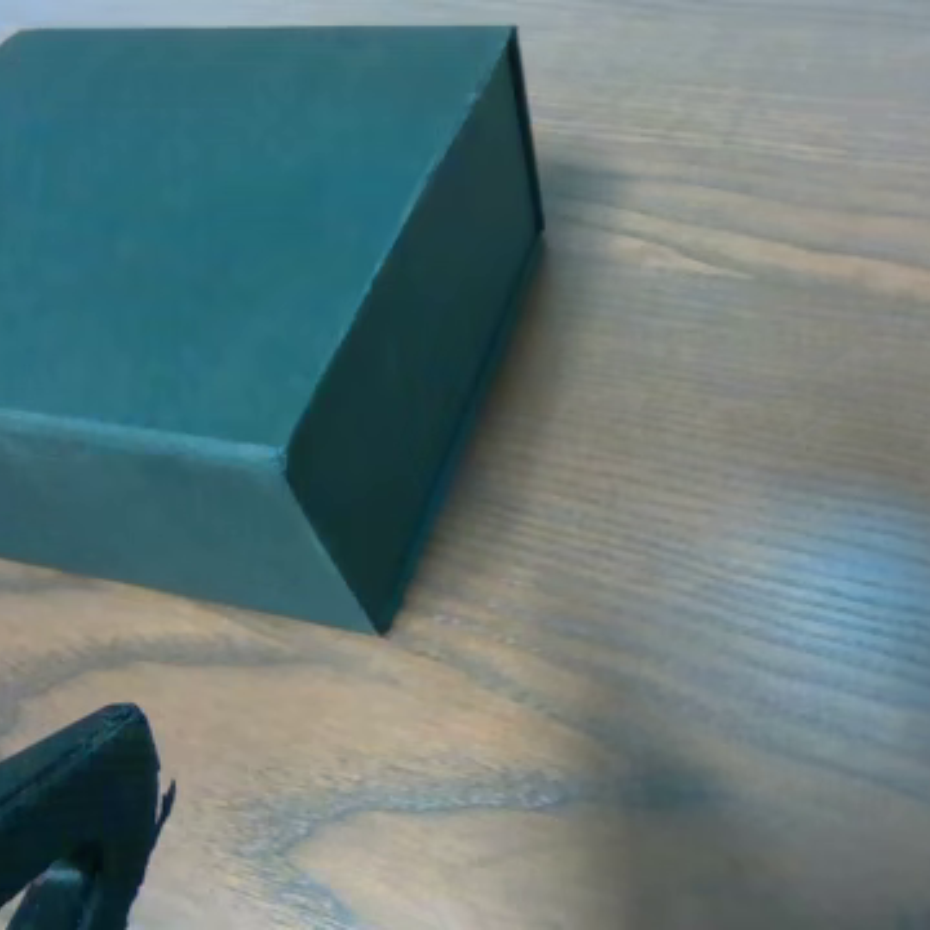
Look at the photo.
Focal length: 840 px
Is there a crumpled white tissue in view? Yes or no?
No.
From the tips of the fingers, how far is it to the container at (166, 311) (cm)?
Roughly 16.0 cm.
